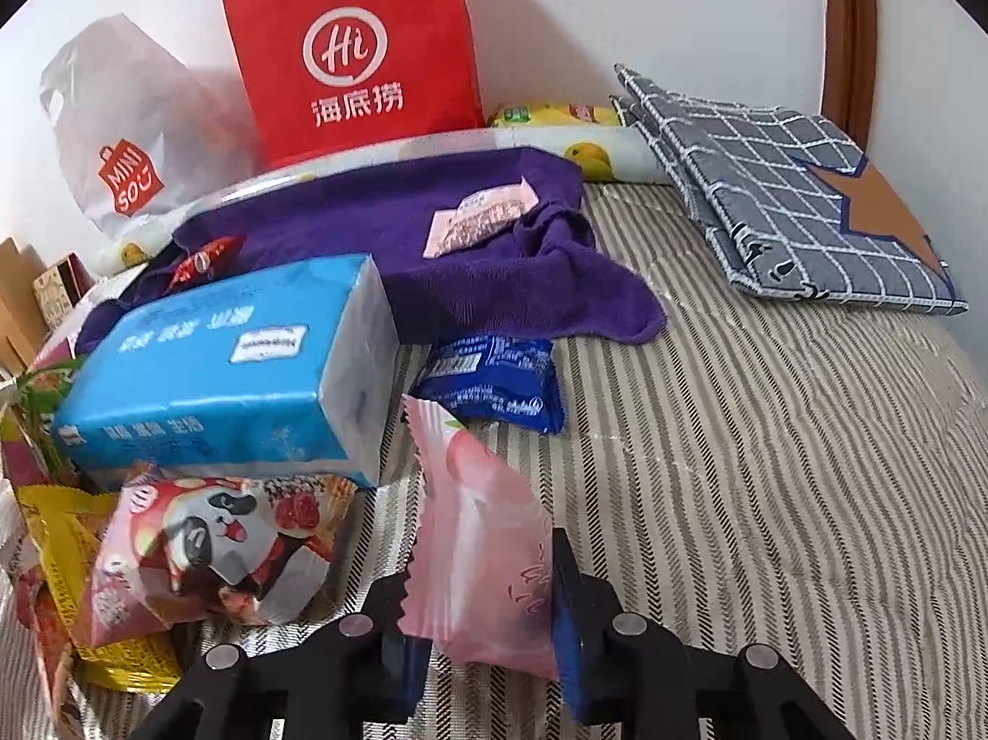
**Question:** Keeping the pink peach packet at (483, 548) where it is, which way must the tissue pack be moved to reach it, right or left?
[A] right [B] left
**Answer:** [A] right

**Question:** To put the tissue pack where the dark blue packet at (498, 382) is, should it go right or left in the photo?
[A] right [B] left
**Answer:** [A] right

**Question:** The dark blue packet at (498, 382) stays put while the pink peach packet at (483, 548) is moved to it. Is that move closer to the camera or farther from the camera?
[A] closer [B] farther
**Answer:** [B] farther

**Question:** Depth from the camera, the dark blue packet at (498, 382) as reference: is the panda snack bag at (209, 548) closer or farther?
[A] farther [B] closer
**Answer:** [B] closer

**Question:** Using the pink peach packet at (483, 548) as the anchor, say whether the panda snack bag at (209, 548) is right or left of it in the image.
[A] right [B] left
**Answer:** [B] left

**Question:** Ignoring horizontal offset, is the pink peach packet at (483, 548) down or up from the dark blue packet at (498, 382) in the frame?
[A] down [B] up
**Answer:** [A] down

